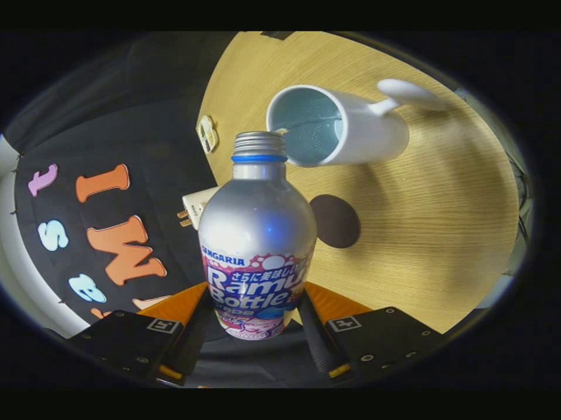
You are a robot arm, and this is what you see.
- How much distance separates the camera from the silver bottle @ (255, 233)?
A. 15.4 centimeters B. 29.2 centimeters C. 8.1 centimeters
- C
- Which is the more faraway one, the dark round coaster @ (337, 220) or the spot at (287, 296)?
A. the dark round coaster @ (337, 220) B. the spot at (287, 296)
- A
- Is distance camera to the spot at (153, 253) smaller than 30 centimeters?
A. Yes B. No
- B
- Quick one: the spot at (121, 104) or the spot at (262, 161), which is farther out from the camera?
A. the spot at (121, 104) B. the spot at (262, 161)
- A
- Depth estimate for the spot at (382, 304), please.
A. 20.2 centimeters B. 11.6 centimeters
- A
